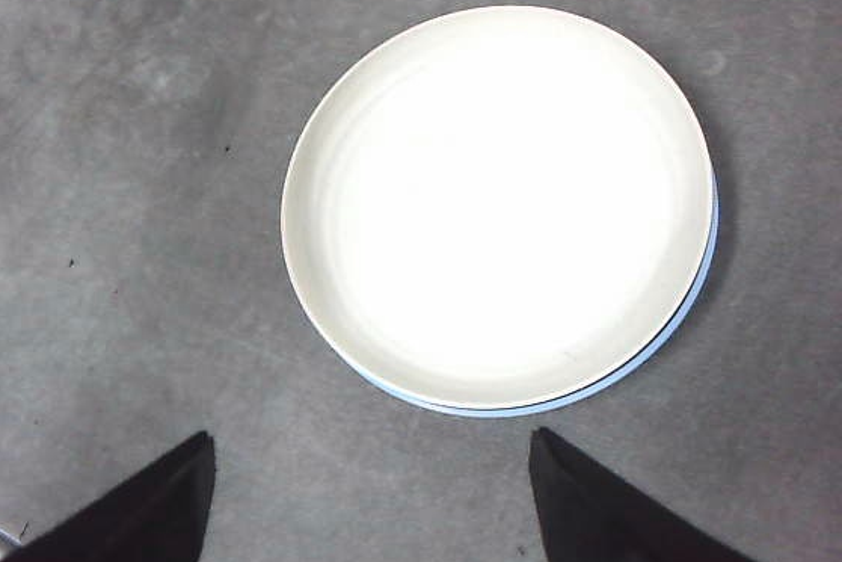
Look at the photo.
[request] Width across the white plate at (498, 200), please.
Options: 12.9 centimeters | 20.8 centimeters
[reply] 20.8 centimeters
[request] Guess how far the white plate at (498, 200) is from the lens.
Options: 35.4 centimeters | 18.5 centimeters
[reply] 35.4 centimeters
